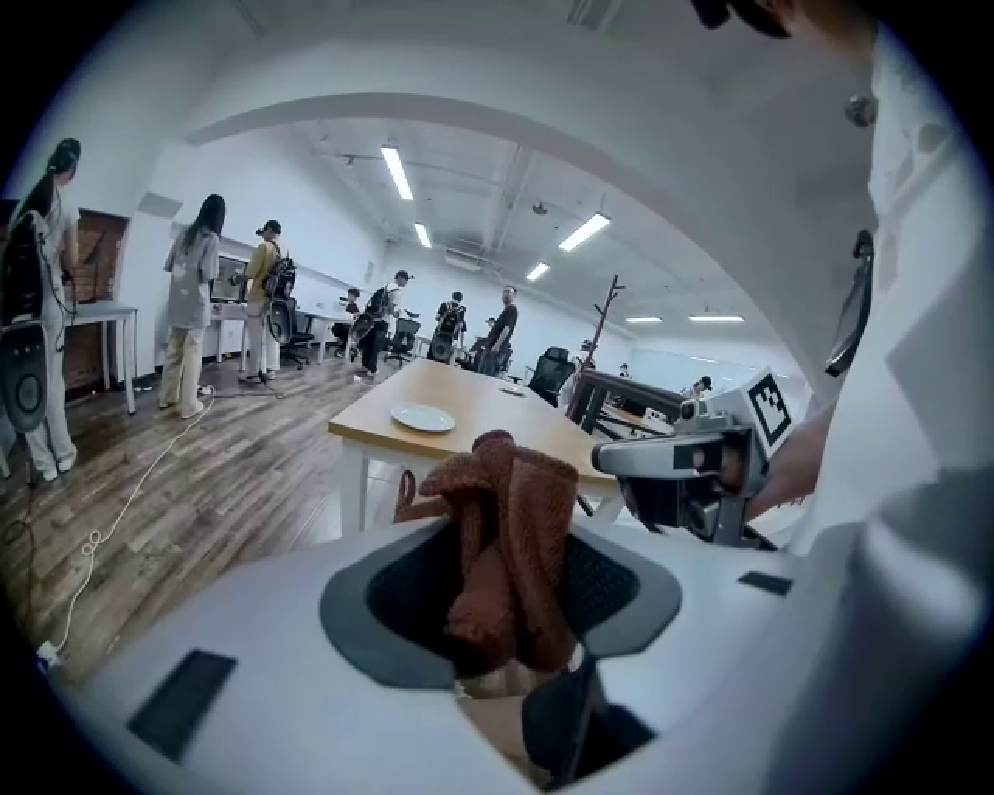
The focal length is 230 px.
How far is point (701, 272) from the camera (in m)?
3.133
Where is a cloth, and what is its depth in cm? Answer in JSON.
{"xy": [528, 505], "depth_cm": 8.2}
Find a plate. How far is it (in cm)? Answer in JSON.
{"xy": [423, 420], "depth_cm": 54.4}
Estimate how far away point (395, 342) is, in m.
4.434
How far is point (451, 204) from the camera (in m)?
3.656
